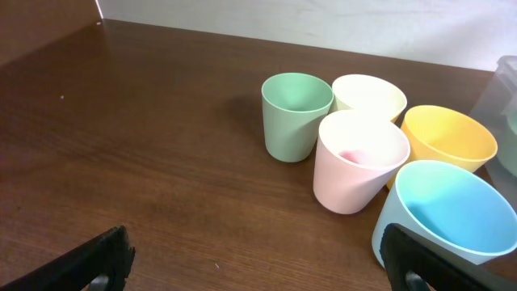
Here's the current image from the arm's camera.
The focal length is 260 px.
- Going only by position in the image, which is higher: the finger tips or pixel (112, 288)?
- The finger tips are higher in the image.
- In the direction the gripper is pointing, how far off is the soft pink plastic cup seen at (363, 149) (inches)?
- 7in or so.
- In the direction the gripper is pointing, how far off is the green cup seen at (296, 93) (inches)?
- 9in or so.
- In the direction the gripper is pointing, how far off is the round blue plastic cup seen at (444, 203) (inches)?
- 4in or so.
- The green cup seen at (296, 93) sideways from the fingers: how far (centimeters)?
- Close to 4cm right.
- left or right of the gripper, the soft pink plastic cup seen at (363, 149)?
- I'd say right.
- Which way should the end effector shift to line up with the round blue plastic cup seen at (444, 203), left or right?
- Right, judging by the image.
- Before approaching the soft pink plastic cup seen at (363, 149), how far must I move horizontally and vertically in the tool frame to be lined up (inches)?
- Go 4in right and 2in down.
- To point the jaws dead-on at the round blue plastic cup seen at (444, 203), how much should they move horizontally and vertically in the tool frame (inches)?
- The gripper should go 6in right and 3in down.
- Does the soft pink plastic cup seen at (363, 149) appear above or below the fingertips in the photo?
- In the photo, the soft pink plastic cup seen at (363, 149) is above the fingertips.
